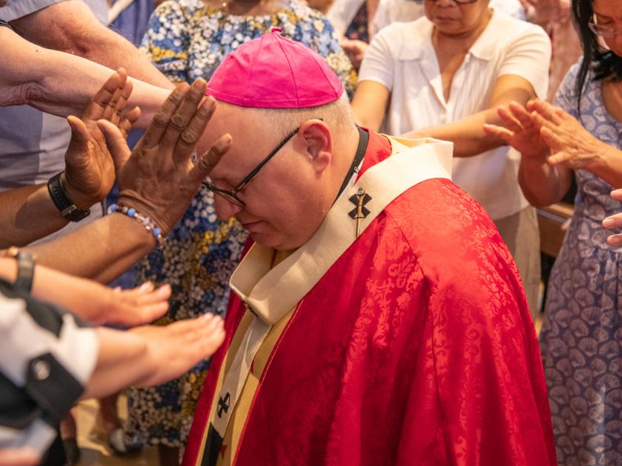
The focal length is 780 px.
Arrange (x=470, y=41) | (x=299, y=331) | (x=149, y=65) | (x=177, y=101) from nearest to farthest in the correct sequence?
(x=177, y=101) < (x=299, y=331) < (x=149, y=65) < (x=470, y=41)

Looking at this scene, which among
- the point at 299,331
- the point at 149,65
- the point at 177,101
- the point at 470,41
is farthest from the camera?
the point at 470,41

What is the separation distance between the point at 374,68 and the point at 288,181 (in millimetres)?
1421

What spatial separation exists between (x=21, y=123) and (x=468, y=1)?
5.15 feet

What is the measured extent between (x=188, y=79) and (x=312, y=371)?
4.97 feet

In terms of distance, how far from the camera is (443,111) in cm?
292

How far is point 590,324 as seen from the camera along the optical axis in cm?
245

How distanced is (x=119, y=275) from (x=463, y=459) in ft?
2.62

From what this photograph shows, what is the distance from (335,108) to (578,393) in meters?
1.32

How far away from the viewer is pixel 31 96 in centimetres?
197

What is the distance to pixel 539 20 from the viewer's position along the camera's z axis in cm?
388

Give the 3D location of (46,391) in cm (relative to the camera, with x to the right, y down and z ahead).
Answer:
(-31, 19, 92)

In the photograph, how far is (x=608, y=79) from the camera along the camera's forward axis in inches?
96.0

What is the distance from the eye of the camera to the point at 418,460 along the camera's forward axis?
5.28 ft

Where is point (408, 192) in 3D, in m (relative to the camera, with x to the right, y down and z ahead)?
(0.22, -0.09, 1.79)

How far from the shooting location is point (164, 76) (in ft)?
7.72

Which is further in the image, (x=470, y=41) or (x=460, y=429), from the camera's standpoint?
(x=470, y=41)

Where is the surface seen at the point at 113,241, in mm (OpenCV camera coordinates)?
(-395, 18, 1569)

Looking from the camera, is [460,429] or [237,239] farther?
[237,239]

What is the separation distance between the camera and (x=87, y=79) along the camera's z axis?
198 centimetres

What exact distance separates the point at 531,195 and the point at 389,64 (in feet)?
2.56

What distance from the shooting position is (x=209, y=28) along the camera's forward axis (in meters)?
2.94

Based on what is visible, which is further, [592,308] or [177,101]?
[592,308]
